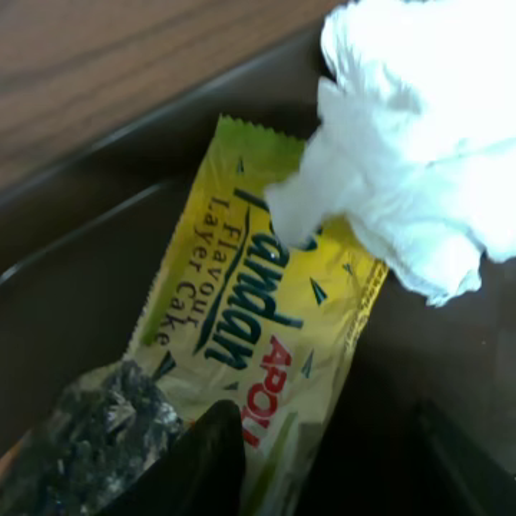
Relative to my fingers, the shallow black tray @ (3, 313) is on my left.
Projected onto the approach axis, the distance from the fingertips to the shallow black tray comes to 1.3 inches.
